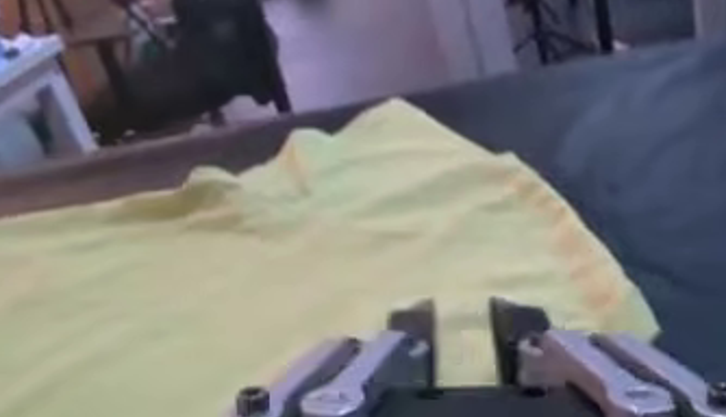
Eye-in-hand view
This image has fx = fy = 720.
From where the picture was taken, the spot at (407, 266) is about 37.2 cm away.
From where the picture was taken, the spot at (511, 268) is about 34.9 cm away.
From where the picture was taken, the spot at (548, 229) is about 37.0 cm away.
From where the picture was taken, the spot at (709, 9) is about 128.3 cm away.
From where the picture was taken, the spot at (420, 79) is about 279.4 cm away.
From where the picture was taken, the spot at (224, 61) is about 196.5 cm away.
From where the picture was taken, the spot at (24, 394) is about 36.7 cm away.
A straight line from the spot at (24, 394) to the spot at (420, 79) would be 253.1 cm long.
